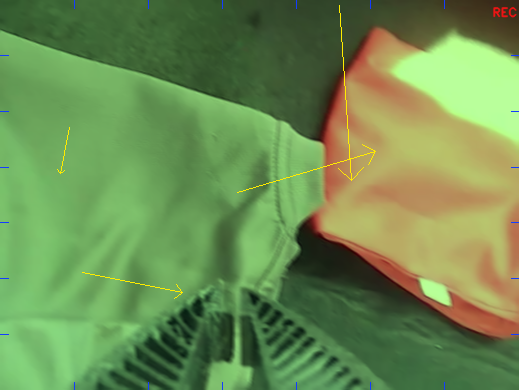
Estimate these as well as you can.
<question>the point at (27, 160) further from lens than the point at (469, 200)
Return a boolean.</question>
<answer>False</answer>
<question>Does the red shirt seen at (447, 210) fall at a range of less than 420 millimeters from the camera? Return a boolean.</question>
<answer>True</answer>
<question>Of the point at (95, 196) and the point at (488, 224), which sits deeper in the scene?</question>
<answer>The point at (488, 224).</answer>
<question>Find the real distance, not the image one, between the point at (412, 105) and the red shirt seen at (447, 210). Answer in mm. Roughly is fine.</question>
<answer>70 millimeters.</answer>
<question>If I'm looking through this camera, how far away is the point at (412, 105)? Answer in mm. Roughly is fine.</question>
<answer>327 millimeters.</answer>
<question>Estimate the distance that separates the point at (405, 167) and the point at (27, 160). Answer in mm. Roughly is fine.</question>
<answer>213 millimeters.</answer>
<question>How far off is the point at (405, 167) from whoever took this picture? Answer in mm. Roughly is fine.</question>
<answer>310 millimeters.</answer>
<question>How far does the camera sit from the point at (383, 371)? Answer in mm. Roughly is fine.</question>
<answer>291 millimeters.</answer>
